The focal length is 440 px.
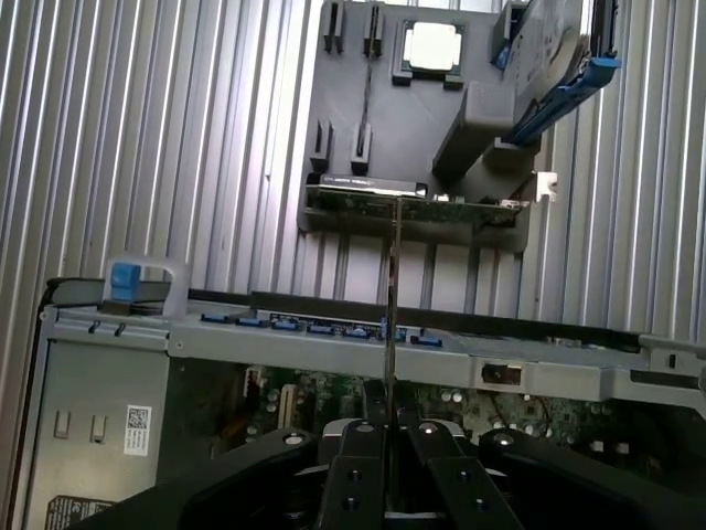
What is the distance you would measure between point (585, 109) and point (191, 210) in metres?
0.37

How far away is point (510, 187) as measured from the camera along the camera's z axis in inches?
15.19

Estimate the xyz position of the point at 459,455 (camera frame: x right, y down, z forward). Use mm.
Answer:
(24, 42, 98)

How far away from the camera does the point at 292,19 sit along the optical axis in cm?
40.8

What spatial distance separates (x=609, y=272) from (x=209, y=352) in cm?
34.6

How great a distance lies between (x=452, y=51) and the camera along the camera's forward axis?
0.38 meters

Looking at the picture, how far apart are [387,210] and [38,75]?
1.192ft

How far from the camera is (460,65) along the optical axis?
38.3 centimetres

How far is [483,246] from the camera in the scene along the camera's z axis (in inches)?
15.36

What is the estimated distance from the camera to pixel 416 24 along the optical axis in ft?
1.26

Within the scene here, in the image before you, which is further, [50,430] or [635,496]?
[50,430]

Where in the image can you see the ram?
[392,288]

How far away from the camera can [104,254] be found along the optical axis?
39.7cm

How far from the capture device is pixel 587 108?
15.61 inches

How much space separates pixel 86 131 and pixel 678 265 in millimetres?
558

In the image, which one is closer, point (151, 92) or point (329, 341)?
point (329, 341)

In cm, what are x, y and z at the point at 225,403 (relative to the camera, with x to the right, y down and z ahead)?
(-9.8, 10.4, 33.6)

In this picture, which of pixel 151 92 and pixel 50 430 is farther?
pixel 151 92
